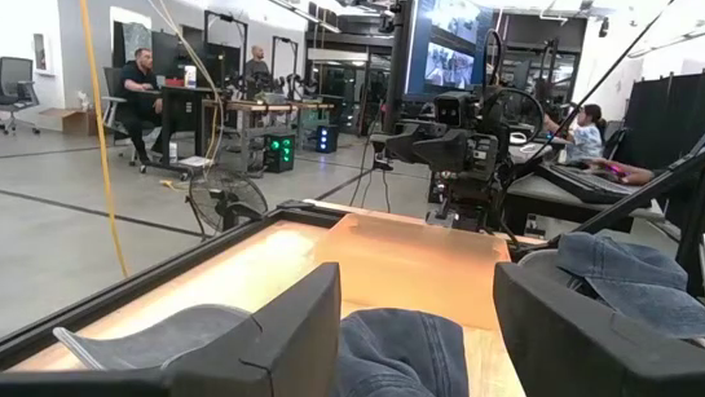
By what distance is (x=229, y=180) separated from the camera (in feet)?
9.007

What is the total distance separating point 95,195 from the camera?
3.623 metres

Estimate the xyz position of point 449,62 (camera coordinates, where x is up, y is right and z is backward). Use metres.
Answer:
(0.454, 0.325, -1.388)

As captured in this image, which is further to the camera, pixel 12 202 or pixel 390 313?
pixel 12 202

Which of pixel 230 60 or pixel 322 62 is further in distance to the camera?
pixel 322 62

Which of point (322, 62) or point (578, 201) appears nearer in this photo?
point (578, 201)

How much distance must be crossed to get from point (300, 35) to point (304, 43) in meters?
0.126

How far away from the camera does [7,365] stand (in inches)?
14.35

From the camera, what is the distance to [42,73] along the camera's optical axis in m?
5.721

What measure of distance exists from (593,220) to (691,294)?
19.4cm

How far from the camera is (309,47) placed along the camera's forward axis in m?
6.132

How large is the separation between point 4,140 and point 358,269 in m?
6.429

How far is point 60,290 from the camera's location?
6.914 ft

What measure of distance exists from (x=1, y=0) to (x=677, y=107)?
8.046 meters

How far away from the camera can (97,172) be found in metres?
4.339

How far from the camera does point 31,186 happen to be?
369.4cm

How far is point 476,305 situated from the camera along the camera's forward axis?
1.625 ft

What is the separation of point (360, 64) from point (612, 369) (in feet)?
20.687

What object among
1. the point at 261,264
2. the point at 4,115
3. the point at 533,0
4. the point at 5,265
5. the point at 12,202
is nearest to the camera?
the point at 261,264

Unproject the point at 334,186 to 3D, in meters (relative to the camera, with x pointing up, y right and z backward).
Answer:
(0.129, -0.197, -4.677)

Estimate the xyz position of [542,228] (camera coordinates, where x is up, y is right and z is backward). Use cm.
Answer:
(-8.2, 52.2, -112.2)

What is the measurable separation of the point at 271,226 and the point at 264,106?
434.1 centimetres

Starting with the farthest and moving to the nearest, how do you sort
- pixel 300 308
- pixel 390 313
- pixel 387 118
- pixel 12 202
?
pixel 12 202
pixel 387 118
pixel 390 313
pixel 300 308
